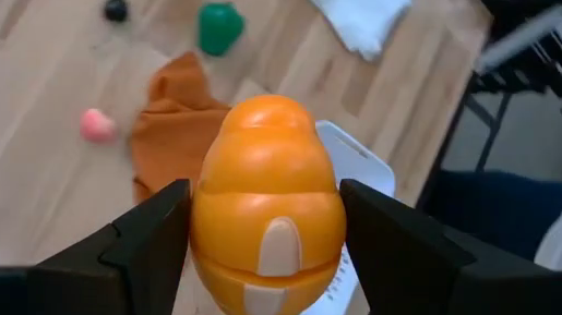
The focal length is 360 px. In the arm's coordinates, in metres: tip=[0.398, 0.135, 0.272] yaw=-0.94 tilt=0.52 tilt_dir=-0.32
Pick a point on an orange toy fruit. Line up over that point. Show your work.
Orange toy fruit: pixel (266, 215)
Spot straight below the gripper: (271, 197)
Gap right in the picture ≈ -0.013 m
Gap up in the picture ≈ 0.001 m
Picture right, in the arm's axes = (cos(yaw), sin(yaw)) = (cos(-0.94), sin(-0.94)) = (0.590, -0.808)
Picture up, in the arm's axes = (-sin(yaw), cos(yaw)) = (0.808, 0.590)
Move = gap right × picture right + gap up × picture up = -0.013 × (0.590, -0.808) + 0.001 × (0.808, 0.590) = (-0.007, 0.011) m
New position = tip + move = (0.398, 0.135) + (-0.007, 0.011) = (0.391, 0.146) m
Distance to move = √((-0.007)² + 0.011²) = 0.013 m
Already lined up (within 0.02 m)? 0.013 < 0.02, so yes
